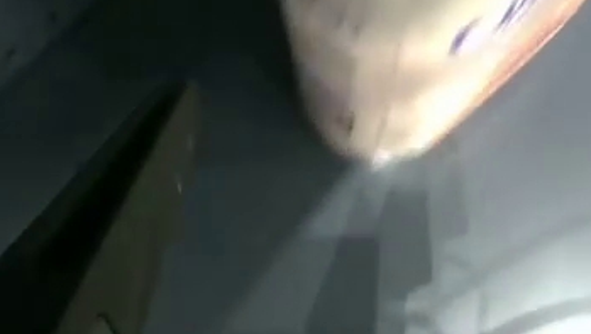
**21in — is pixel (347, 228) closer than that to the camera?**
yes

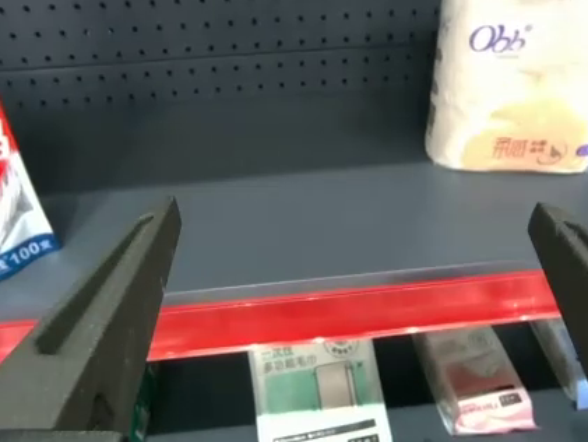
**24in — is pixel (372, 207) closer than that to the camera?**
yes

